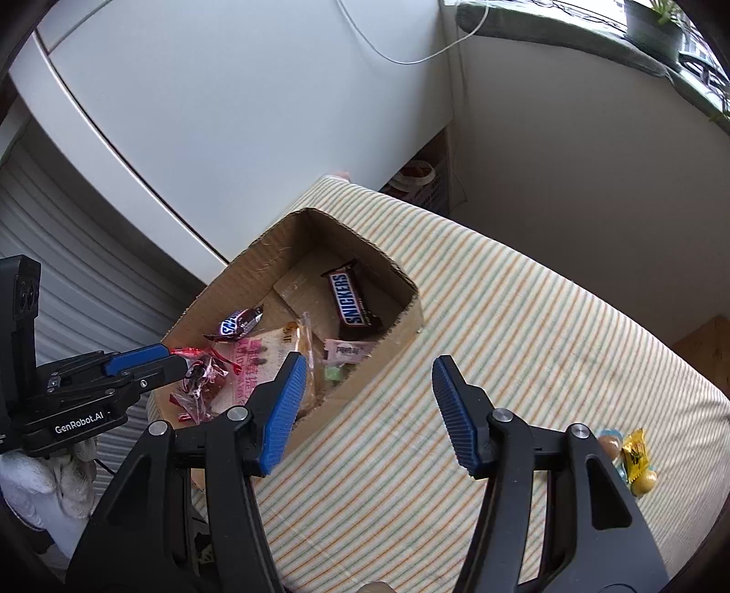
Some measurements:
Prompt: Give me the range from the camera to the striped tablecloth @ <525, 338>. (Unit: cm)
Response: 22.2 centimeters

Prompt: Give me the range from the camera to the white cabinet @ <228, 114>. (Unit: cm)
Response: 24.7 centimeters

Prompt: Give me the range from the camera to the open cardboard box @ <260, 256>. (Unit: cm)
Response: 28.4 centimeters

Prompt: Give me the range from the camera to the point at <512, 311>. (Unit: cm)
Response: 23.6 centimeters

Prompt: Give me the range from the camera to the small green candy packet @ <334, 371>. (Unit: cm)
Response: 23.7 centimeters

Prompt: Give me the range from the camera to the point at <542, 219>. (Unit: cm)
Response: 66.1 centimeters

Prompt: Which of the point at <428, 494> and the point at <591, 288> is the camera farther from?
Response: the point at <591, 288>

